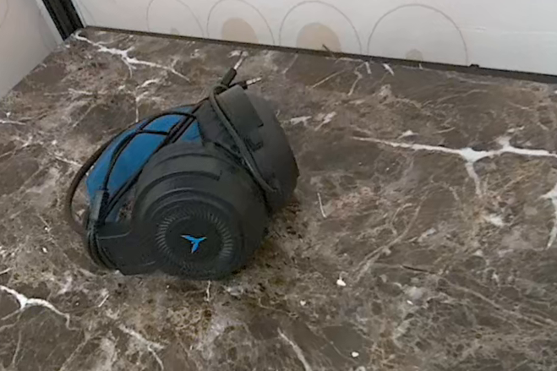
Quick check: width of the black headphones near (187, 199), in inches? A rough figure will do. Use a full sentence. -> The physical width of the black headphones near (187, 199) comes out to 7 inches.
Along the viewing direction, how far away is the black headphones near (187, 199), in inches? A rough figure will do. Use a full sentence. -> The camera sees the black headphones near (187, 199) at a depth of 15 inches.
